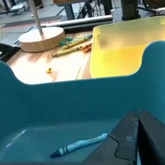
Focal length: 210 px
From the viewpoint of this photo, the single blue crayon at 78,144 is 28.7 cm away.
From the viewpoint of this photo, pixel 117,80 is 27.8 cm away.
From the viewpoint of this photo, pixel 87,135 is 30.1 cm away.
